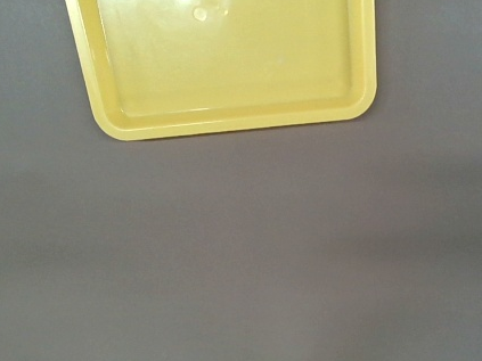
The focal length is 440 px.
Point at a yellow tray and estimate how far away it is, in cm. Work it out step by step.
Location: (203, 38)
Endpoints: (76, 42), (374, 42)
Span in the image = 374 - 76 = 298 px
Real span ≈ 33.3 cm
Depth = focal length × real span / span in the image = 440 × 33.3 / 298 = 49.2 cm
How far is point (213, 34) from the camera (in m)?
0.513
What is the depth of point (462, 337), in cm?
66.7
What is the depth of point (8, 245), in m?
0.604
